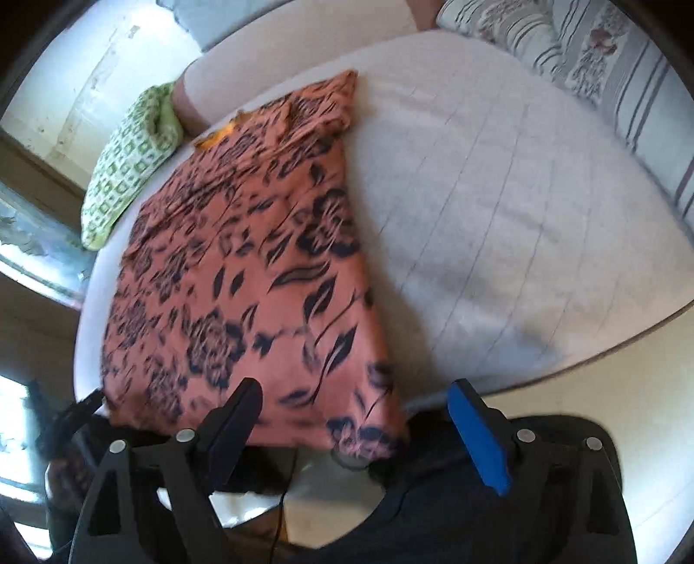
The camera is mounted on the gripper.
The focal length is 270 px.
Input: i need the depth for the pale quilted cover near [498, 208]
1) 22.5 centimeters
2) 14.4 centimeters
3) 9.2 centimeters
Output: 2
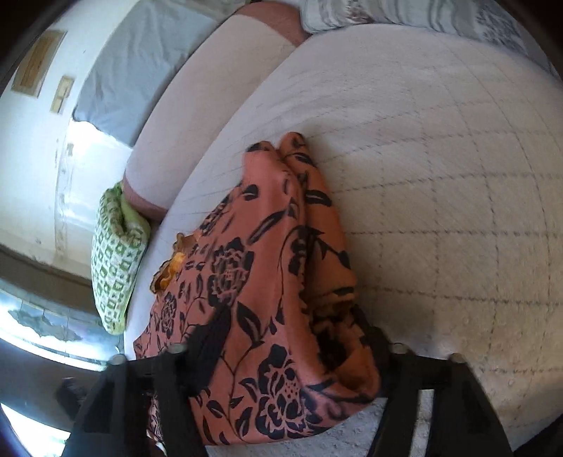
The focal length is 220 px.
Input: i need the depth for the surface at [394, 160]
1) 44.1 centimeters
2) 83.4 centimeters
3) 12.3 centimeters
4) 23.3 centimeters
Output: 3
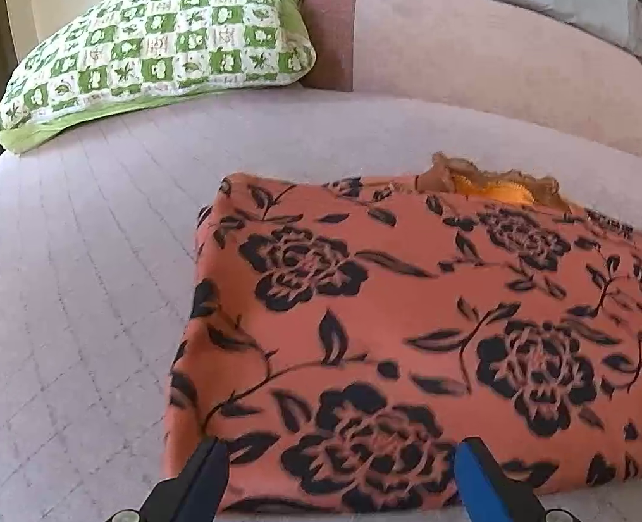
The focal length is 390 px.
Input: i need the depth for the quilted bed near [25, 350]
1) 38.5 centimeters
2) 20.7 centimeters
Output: 2
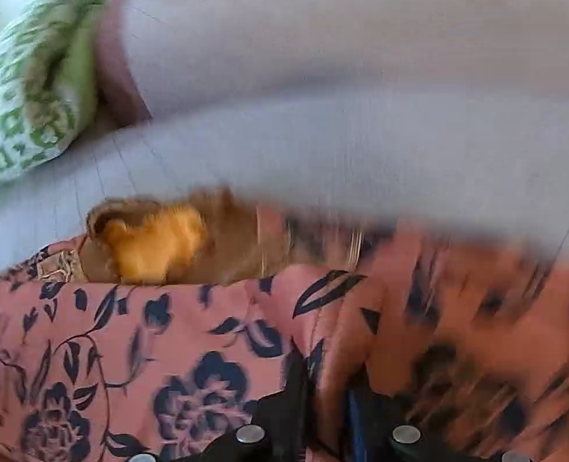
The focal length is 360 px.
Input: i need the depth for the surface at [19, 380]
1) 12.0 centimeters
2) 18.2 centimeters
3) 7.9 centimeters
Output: 2
